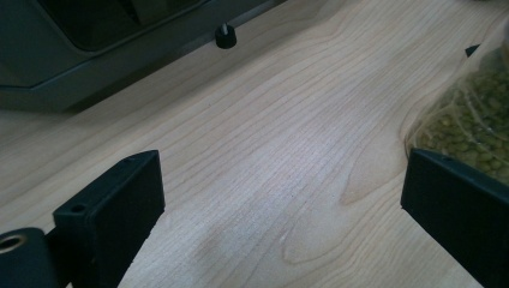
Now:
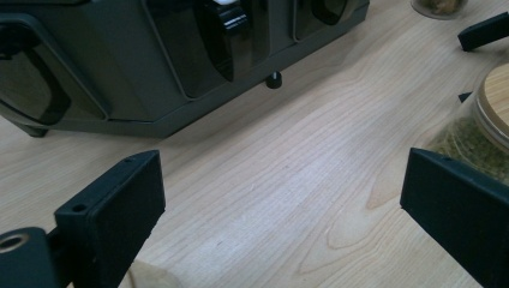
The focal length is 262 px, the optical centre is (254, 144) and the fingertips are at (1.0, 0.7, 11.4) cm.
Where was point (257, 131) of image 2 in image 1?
[198, 102]
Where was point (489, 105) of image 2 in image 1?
out of view
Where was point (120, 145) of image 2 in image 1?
[9, 125]
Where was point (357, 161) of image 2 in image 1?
[329, 139]
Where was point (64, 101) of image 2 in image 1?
out of view
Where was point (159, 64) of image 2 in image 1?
out of view
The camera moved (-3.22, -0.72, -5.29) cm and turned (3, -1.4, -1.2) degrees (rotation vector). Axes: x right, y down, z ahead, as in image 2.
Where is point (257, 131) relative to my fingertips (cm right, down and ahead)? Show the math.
Match in image 1: (198, 102)
Lens distortion: small
Corrected for the turn = (198, 102) rotated by (-3, 1.4, 1.2) degrees = (206, 115)
Shift in x = 206 − 257 = -51 px
Pixels from centre = 206 − 254 = -48 px
Depth = (focal length × move right − pixels from centre × move ahead) / shift = (262 × (-3.22) − (-48) × (-5.29)) / (-51) = (-843.64 − 253.92) / (-51) = -1097.56 / (-51) = 21.5 cm
Right of the camera = (x − centre x) × depth / focal length = (257 − 254) × 21.5 / 262 = 0.2 cm
Down from the camera = (y − centre y) × depth / focal length = (131 − 144) × 21.5 / 262 = -1.1 cm
Offset = (right, down, depth) − fingertips = (0.2, -1.1, 21.5) − (1.0, 0.7, 11.4) = (-0.8, -1.8, 10.1) cm
Is that point where the fingertips would close? no
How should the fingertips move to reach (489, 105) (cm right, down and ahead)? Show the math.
Match in image 1: out of view, so can't triangulate
Depth by eye ≈ 12.6 cm
Right of the camera = (x − centre x) × depth / focal length = (489 − 254) × 12.6 / 262 = 11.3 cm
Down from the camera = (y − centre y) × depth / focal length = (105 − 144) × 12.6 / 262 = -1.9 cm
Offset = (right, down, depth) − fingertips = (11.3, -1.9, 12.6) − (1.0, 0.7, 11.4) = (10.3, -2.6, 1.2) cm
Is that point where the fingertips would close? no
